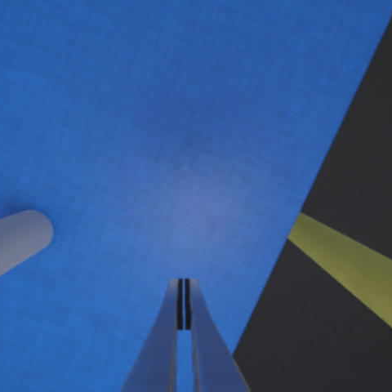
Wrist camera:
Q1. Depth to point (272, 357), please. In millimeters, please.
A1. Point (272, 357) sits about 1303 mm away.

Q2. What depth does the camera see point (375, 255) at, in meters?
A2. Its depth is about 0.521 m.

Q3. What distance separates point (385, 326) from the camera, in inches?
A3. 50.7 in from the camera.

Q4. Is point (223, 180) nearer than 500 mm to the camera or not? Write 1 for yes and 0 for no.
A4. 1

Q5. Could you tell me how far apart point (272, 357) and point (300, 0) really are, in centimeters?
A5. Roughly 141.5 cm.

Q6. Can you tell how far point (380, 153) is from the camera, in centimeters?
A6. I'd estimate 118.1 cm.

